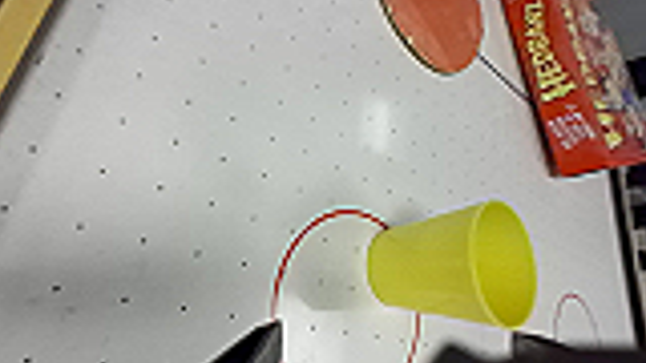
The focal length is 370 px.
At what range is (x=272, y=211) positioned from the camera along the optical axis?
212 millimetres

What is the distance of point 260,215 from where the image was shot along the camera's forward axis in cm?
20.7

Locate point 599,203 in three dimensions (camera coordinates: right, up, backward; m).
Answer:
(0.428, -0.035, -0.556)

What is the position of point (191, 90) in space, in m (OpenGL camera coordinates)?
(-0.070, 0.049, -0.197)

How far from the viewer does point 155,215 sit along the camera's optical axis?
0.571 ft

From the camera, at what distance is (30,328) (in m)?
0.140

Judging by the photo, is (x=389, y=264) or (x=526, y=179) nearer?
(x=389, y=264)

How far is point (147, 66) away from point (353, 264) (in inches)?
6.49

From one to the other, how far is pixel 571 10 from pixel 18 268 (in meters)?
0.608

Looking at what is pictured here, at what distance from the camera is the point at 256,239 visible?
0.664 feet

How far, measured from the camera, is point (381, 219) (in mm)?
263

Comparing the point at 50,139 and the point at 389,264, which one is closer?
the point at 50,139

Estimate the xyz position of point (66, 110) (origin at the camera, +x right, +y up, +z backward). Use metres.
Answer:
(-0.111, 0.031, -0.161)

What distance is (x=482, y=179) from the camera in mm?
359

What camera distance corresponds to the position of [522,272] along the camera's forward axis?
223 mm

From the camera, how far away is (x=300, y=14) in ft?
0.851

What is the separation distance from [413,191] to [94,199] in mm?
216

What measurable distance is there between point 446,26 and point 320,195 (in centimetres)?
24.1

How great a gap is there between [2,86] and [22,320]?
8.7 cm

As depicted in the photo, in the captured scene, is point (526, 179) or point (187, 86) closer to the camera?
point (187, 86)

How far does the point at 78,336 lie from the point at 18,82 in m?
0.106

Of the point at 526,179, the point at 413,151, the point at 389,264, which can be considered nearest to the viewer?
the point at 389,264

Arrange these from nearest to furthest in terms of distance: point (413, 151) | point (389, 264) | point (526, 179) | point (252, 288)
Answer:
point (252, 288) < point (389, 264) < point (413, 151) < point (526, 179)
